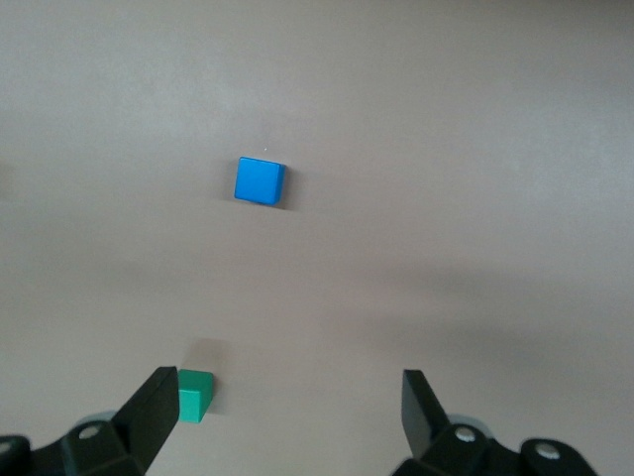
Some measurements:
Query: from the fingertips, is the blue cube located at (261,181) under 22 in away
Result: yes
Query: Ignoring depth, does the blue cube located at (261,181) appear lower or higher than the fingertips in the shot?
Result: higher
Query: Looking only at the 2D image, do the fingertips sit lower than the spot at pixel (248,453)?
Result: no
